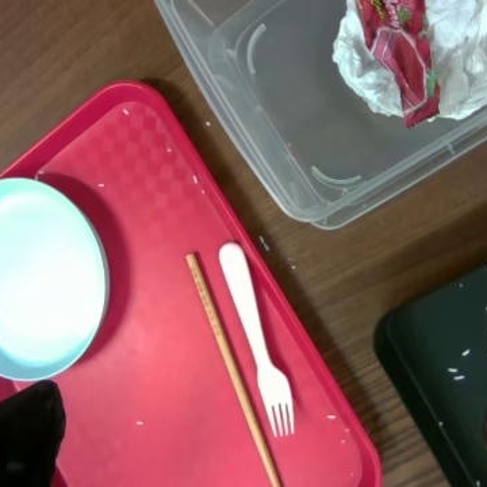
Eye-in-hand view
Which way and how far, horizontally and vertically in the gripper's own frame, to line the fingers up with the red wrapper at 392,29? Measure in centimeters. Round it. right by 8 and up by 8
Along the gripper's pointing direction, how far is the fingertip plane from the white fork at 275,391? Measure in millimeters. 202
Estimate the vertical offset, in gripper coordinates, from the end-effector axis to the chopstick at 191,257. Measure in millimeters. down by 96
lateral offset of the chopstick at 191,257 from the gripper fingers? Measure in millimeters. left by 71
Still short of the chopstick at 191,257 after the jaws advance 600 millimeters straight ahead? no
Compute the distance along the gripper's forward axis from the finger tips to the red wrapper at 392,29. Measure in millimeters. 258
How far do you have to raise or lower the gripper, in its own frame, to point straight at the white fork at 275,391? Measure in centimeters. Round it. down by 19
